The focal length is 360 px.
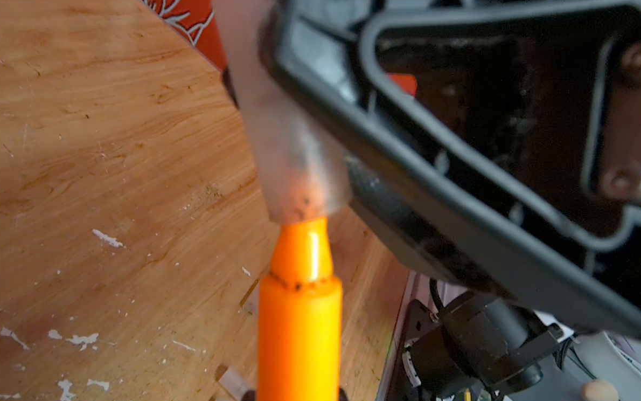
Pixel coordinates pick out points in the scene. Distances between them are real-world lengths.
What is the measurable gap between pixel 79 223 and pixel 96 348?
0.363 ft

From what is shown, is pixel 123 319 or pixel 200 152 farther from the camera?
pixel 200 152

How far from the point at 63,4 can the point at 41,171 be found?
12.74 inches

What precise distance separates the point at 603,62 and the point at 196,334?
1.036 ft

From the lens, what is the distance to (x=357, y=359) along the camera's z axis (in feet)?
1.300

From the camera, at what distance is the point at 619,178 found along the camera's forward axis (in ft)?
0.231

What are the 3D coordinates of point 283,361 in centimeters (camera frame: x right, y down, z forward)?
(-0.7, 2.6, 6.3)

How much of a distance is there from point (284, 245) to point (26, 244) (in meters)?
0.313

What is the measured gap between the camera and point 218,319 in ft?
1.082

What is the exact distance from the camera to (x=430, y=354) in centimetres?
39.8

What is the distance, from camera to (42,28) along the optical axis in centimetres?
44.1

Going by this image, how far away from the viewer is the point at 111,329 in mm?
270

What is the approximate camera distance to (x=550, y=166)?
75 mm

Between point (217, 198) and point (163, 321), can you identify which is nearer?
point (163, 321)

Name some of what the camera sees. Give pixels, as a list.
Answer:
- orange pen [297, 367]
- clear pen cap [286, 115]

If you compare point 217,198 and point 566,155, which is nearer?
point 566,155

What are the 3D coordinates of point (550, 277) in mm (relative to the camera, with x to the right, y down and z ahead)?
(38, 12, 65)

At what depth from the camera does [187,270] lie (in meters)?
0.343
